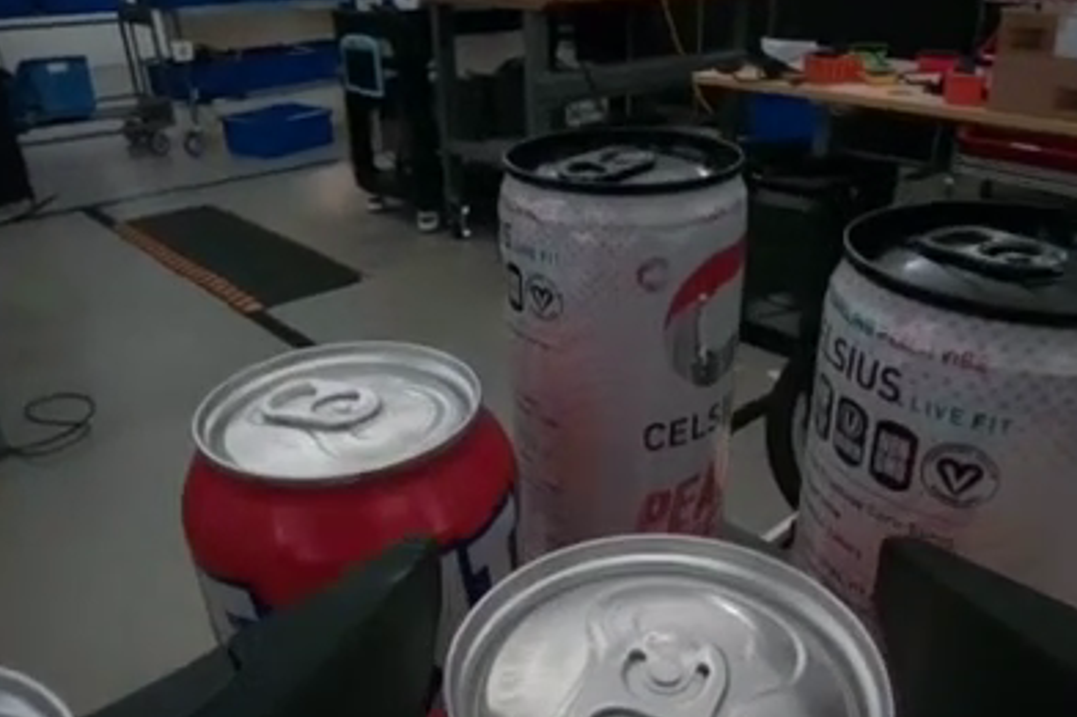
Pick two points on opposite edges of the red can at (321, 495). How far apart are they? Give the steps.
True size ≈ 5.9 cm
Edge pixels: (185, 495), (512, 495)
Apparent size = 512 − 185 = 327 px
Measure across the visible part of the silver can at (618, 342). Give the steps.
True size ≈ 5.1 cm
Edge pixels: (512, 342), (734, 342)
Apparent size = 734 − 512 = 222 px
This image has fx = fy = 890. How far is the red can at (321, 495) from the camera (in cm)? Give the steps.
Distance = focal length × true size / apparent size = 890 × 5.9 / 327 = 16.1 cm
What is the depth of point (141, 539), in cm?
195.0
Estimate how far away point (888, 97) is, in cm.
248.6
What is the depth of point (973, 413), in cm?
12.3
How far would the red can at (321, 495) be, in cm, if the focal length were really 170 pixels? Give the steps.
Distance = focal length × true size / apparent size = 170 × 5.9 / 327 = 3.1 cm
